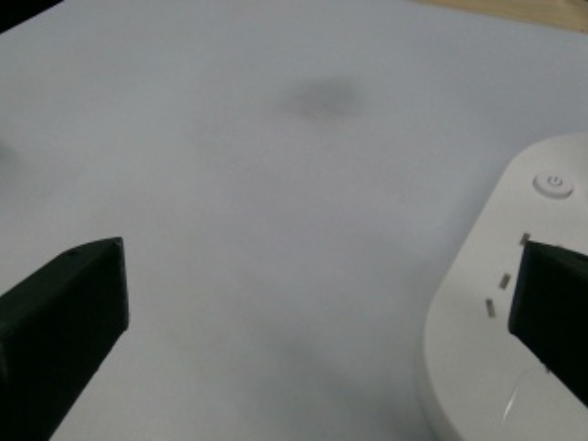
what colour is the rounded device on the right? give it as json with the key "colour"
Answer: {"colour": "white"}
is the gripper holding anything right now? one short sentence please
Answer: no, its jaws are open with nothing gripped between them.
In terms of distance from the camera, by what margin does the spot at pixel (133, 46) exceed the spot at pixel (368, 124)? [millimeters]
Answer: My estimate is 121 millimeters.
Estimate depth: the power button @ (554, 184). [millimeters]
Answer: Around 190 millimeters.
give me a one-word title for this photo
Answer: reaching
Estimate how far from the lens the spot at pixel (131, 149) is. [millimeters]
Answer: Somewhere near 298 millimeters.
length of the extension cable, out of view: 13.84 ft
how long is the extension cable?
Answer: 13.84 ft
